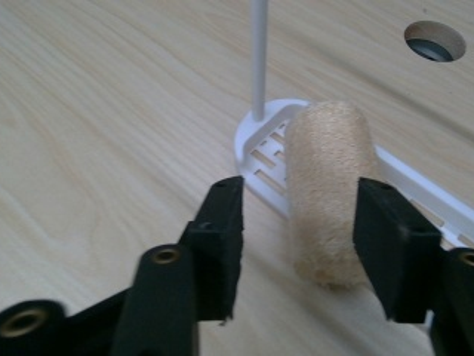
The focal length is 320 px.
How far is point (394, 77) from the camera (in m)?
0.237
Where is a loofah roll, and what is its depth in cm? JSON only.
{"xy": [329, 152], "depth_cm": 14.6}
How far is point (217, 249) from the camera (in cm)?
7.3
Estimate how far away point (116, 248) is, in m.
0.170
